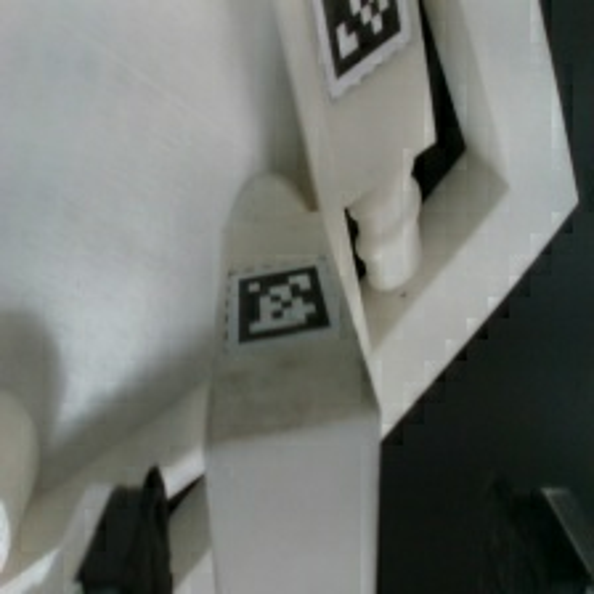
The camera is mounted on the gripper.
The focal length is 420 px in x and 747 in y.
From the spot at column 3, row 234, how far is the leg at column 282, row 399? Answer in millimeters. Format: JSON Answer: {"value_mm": 120}
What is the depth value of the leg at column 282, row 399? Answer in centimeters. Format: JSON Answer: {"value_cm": 8.1}
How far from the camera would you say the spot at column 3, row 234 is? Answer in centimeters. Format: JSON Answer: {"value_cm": 14.4}
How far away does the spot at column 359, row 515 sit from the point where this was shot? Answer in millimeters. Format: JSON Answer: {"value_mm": 81}
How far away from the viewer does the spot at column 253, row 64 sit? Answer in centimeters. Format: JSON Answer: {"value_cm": 14.2}
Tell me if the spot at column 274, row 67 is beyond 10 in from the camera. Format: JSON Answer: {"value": false}
